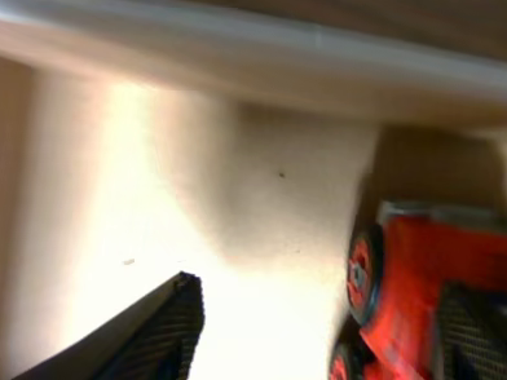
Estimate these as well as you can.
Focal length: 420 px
forward reach from the gripper tips to the toy vehicle at (433, 246): 3.2 cm.
the toy vehicle at (433, 246) side relative to gripper (left/right): Right.
